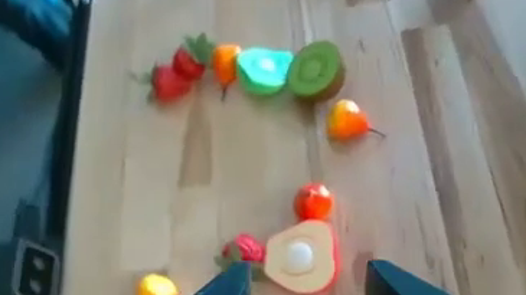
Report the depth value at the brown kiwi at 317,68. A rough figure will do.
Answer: I'd estimate 0.39 meters.
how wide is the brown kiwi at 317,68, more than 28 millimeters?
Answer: Yes
